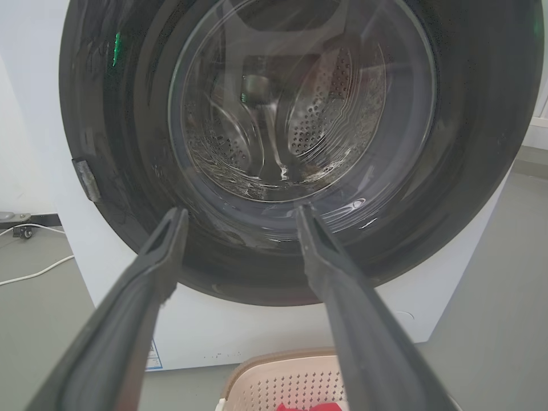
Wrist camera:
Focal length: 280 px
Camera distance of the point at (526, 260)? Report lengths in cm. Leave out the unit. 88.0
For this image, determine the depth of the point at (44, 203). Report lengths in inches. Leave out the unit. 35.5
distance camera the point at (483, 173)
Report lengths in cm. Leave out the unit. 35.0
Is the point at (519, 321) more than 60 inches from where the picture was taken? No.
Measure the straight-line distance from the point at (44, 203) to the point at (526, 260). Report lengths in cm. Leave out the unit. 156.9
